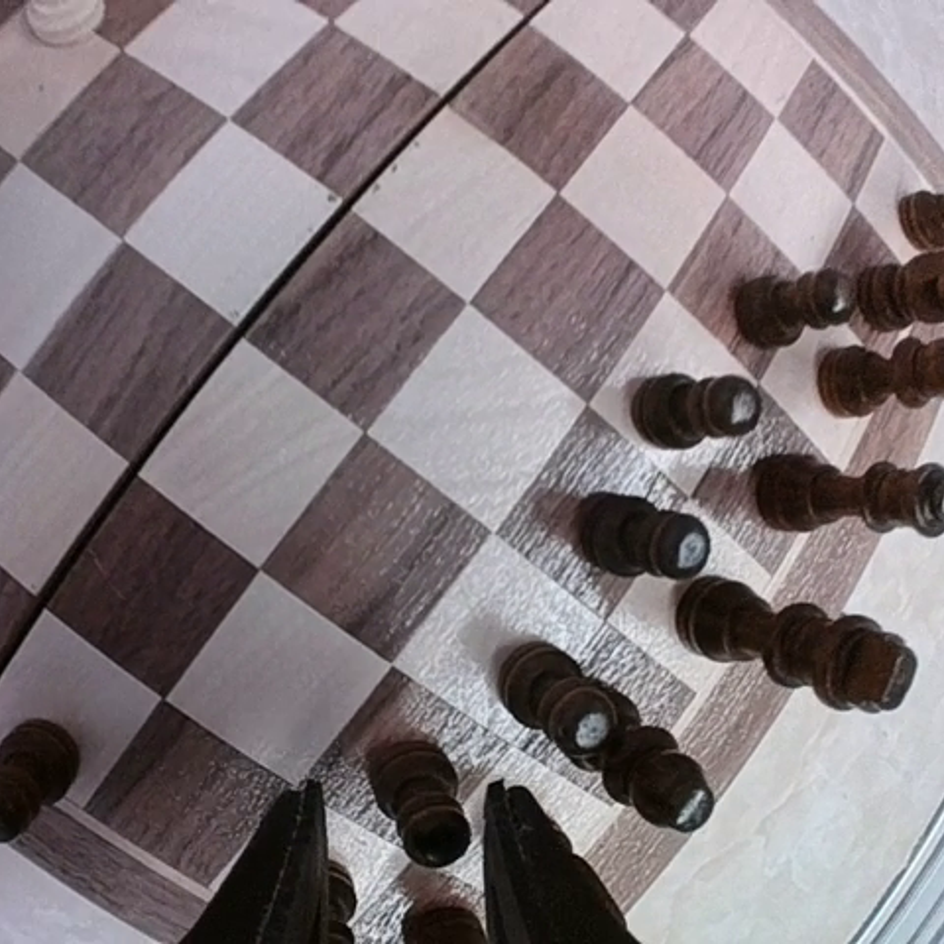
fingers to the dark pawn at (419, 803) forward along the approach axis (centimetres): 1
